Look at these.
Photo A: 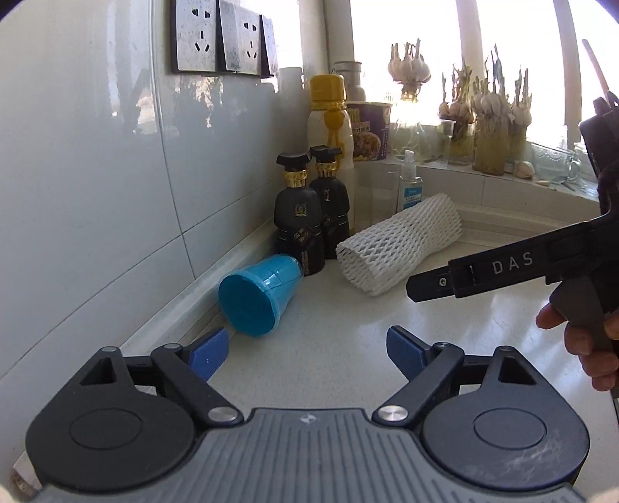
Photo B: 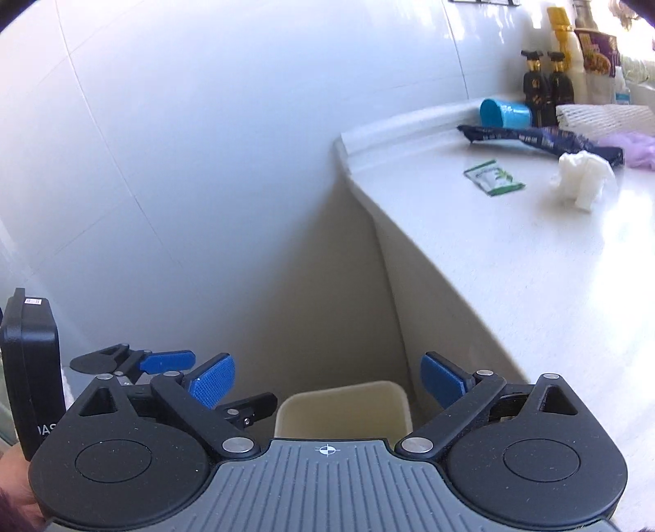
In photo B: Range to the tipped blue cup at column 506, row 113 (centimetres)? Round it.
Approx. 37 cm
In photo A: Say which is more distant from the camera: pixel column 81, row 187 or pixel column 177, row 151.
Pixel column 177, row 151
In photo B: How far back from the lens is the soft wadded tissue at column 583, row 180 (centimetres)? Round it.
Approx. 20 cm
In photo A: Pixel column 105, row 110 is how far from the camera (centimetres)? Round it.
Approx. 14 cm
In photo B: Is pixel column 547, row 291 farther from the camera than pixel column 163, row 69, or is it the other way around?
Pixel column 163, row 69
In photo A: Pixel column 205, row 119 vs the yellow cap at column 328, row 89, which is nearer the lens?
Pixel column 205, row 119
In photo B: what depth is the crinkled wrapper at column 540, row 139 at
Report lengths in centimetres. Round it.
Approx. 31 cm
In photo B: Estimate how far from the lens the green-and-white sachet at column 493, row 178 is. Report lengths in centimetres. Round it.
Approx. 31 cm
